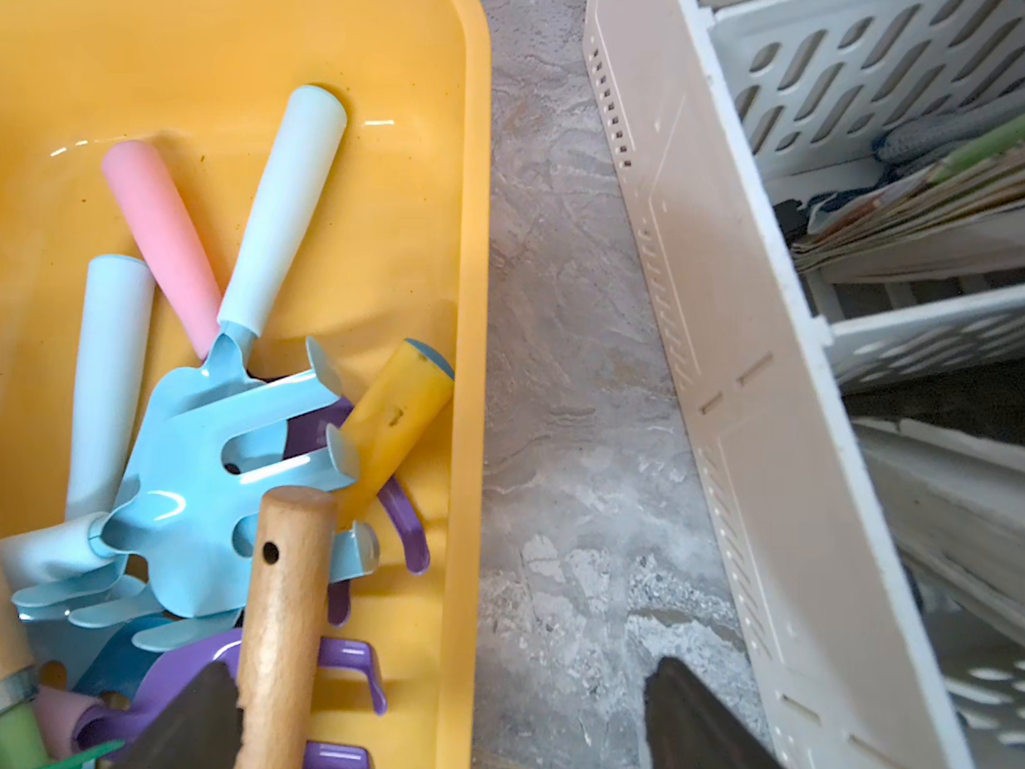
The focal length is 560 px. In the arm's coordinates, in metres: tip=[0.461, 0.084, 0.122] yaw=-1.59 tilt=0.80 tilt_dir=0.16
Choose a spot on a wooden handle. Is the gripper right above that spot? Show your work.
Wooden handle: pixel (288, 605)
Spot straight below the gripper: (477, 662)
Error right in the picture ~ -0.057 m
Error up in the picture ~ 0.010 m
Picture right, in the arm's axes = (cos(yaw), sin(yaw)) = (cos(-1.59), sin(-1.59)) = (-0.019, -1.000)
Picture up, in the arm's axes = (-sin(yaw), cos(yaw)) = (1.000, -0.019)
Move = error right * picture right + error up * picture up = -0.057 * (-0.019, -1.000) + 0.010 * (1.000, -0.019) = (0.011, 0.057) m
New position = tip + move = (0.461, 0.084) + (0.011, 0.057) = (0.472, 0.141) m
Distance to move = sqrt(0.011**2 + 0.057**2) = 0.058 m
Lined up (within 0.02 m)? 0.058 >= 0.02, so no
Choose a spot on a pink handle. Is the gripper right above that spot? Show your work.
Pink handle: pixel (149, 200)
Spot straight below the gripper: (477, 662)
Error right in the picture ~ -0.139 m
Error up in the picture ~ 0.153 m
Picture right, in the arm's axes = (cos(yaw), sin(yaw)) = (cos(-1.59), sin(-1.59)) = (-0.019, -1.000)
Picture up, in the arm's axes = (-sin(yaw), cos(yaw)) = (1.000, -0.019)
Move = error right * picture right + error up * picture up = -0.139 * (-0.019, -1.000) + 0.153 * (1.000, -0.019) = (0.156, 0.136) m
New position = tip + move = (0.461, 0.084) + (0.156, 0.136) = (0.617, 0.220) m
Distance to move = sqrt(0.156**2 + 0.136**2) = 0.207 m
Lined up (within 0.02 m)? 0.207 >= 0.02, so no
